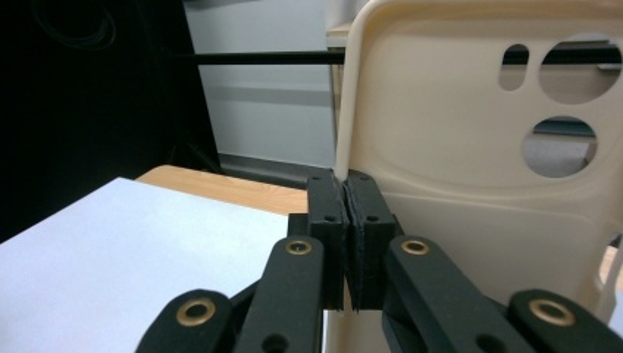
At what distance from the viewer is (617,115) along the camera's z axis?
106 mm

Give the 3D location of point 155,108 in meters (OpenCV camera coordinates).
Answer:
(-0.740, -0.322, 1.511)

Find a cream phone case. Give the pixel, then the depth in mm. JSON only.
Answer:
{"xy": [472, 163], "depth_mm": 123}

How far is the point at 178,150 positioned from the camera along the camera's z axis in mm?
1613

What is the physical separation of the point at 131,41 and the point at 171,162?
0.571 m

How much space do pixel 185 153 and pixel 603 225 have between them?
170.0 centimetres

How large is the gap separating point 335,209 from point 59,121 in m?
1.544

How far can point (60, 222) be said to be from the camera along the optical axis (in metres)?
0.514

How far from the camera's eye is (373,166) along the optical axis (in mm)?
133

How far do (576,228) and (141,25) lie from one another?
61.54 inches

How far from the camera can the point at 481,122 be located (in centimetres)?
11.9

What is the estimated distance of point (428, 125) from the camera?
0.126 meters

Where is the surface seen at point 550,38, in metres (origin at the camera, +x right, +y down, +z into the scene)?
(0.079, -0.045, 0.104)

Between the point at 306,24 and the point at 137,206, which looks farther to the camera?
the point at 306,24

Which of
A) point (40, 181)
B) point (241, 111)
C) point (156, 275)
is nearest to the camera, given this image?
point (156, 275)

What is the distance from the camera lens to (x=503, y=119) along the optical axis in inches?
4.58

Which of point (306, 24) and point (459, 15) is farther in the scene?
point (306, 24)

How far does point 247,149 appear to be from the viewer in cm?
187.6
